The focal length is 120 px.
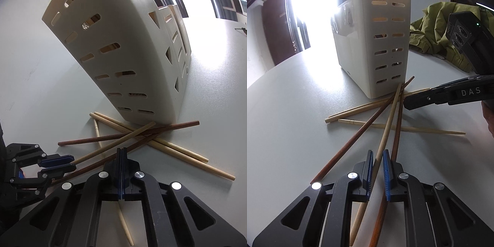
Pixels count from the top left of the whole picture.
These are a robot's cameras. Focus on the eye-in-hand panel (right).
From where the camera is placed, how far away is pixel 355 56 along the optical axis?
0.498 feet

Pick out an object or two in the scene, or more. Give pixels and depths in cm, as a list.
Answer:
- crumpled olive-green cloth [433, 34]: 34.7 cm
- white slotted plastic utensil caddy [385, 57]: 13.8 cm
- grey table [281, 114]: 19.7 cm
- pale round wooden chopstick [391, 118]: 15.2 cm

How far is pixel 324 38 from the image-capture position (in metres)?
2.262

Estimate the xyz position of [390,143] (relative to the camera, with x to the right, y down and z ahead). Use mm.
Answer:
(25, 25, 142)

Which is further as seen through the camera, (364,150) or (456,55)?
(456,55)

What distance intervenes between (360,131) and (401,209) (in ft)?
0.341

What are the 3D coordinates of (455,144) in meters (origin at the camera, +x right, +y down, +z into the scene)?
(0.117, 0.030, 0.130)

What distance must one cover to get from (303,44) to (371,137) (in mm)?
3141

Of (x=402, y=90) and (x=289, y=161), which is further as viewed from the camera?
(x=402, y=90)

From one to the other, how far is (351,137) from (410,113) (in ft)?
0.306

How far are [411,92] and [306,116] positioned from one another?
0.193m

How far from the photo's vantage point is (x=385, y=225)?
0.275 feet

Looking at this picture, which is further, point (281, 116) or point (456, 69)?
point (456, 69)

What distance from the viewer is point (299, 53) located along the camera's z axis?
21.05 inches

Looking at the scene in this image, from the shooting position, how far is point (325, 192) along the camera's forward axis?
2.67 inches

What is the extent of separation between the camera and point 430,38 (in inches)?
12.94

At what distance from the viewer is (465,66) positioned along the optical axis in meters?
0.261

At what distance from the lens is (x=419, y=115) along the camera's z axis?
0.166m
